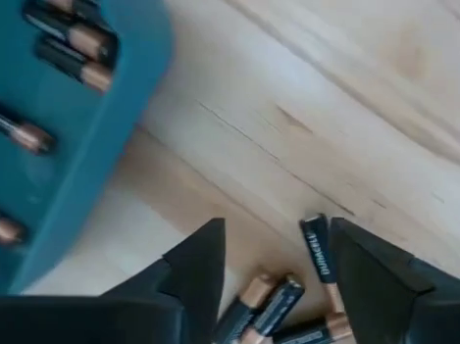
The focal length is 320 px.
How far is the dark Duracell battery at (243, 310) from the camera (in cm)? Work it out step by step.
Physical span ≈ 1.3 cm
Endpoints: (233, 302), (253, 318)
Span in the image = √((253 - 233)² + (318 - 302)²) = 26 px
Depth = focal length × physical span / span in the image = 320 × 1.3 / 26 = 16.0 cm
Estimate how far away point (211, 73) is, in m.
0.160
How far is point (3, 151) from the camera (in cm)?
19.0
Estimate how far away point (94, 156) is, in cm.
13.7
